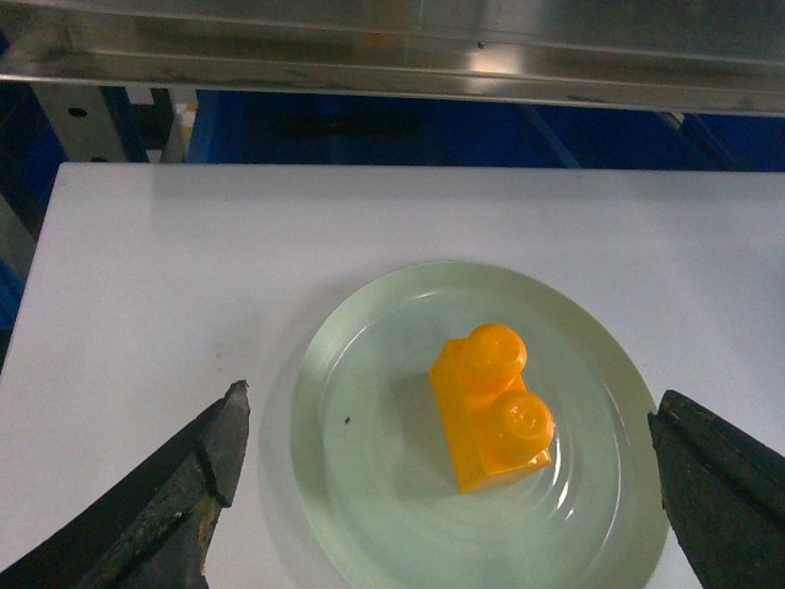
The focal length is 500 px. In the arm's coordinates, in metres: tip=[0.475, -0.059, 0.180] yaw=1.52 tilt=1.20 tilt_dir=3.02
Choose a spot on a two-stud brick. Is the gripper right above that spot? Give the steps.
Two-stud brick: pixel (492, 405)
Going straight down, the gripper lands at: (383, 556)
Gap right in the picture ≈ 0.040 m
Gap up in the picture ≈ 0.048 m
Picture right, in the arm's axes = (cos(yaw), sin(yaw)) = (cos(1.52), sin(1.52)) = (0.051, 0.999)
Picture up, in the arm's axes = (-sin(yaw), cos(yaw)) = (-0.999, 0.051)
Move = gap right × picture right + gap up × picture up = 0.040 × (0.051, 0.999) + 0.048 × (-0.999, 0.051) = (-0.046, 0.042) m
Goal = tip + move = (0.475, -0.059) + (-0.046, 0.042) = (0.429, -0.017) m
Distance to move = √((-0.046)² + 0.042²) = 0.062 m
Lined up (within 0.02 m)? 0.062 ≥ 0.02, so no
